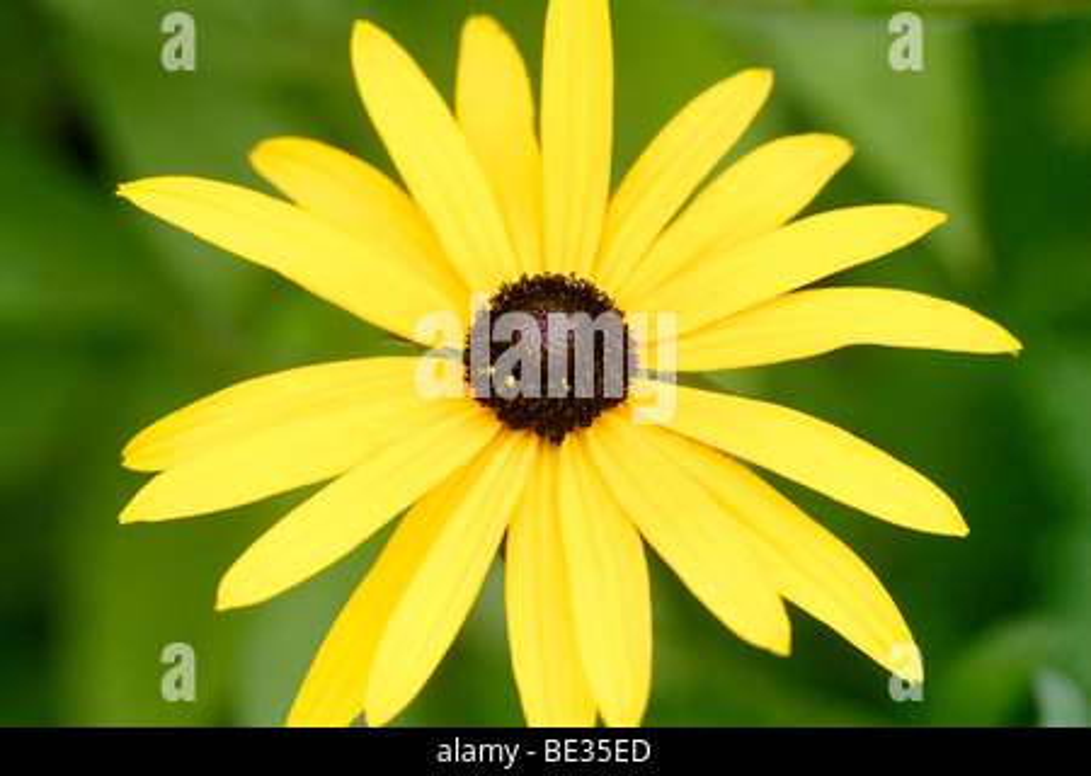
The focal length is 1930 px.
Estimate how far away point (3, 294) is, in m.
0.23
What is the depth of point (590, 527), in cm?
17.5
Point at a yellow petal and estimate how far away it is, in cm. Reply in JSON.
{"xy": [837, 328], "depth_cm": 17.8}
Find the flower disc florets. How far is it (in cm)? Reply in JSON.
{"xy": [549, 355], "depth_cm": 18.5}
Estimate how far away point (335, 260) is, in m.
0.18
